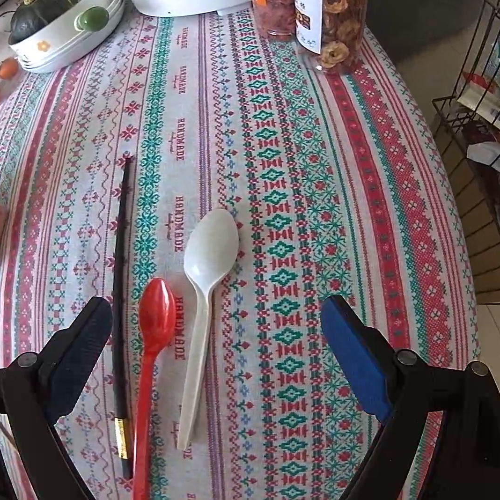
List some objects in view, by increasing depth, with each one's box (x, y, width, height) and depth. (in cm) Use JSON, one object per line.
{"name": "red plastic spoon", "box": [133, 278, 43, 222], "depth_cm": 16.9}
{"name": "white plastic spoon", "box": [177, 208, 62, 243], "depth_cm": 17.3}

